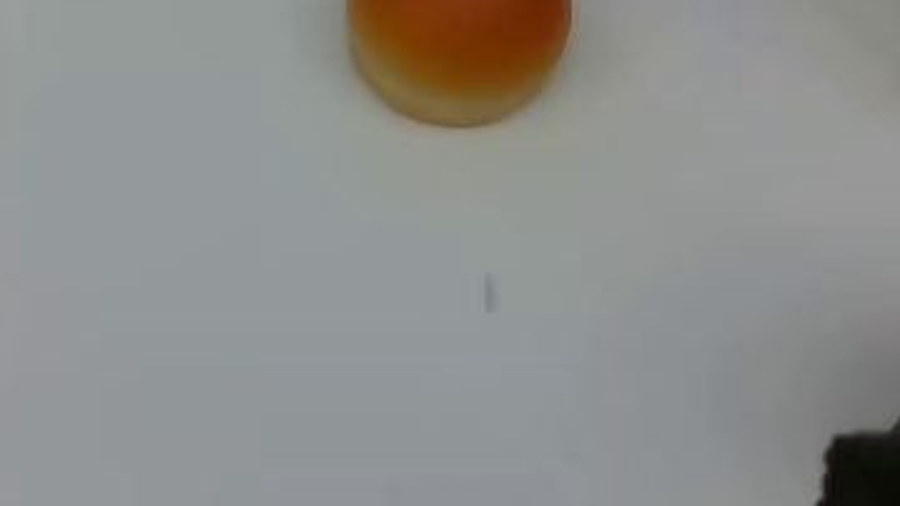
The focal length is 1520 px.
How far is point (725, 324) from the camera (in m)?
0.417
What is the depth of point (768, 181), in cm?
44.3
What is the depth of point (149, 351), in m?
0.410
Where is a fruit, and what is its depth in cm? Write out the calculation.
Pixel: (460, 8)
Opposite edges: (347, 10), (570, 10)
Span in pixels = 570 - 347 = 223 px
True span ≈ 6.4 cm
Distance from the camera = focal length * true span / span in pixels = 1520 * 6.4 / 223 = 43.6 cm
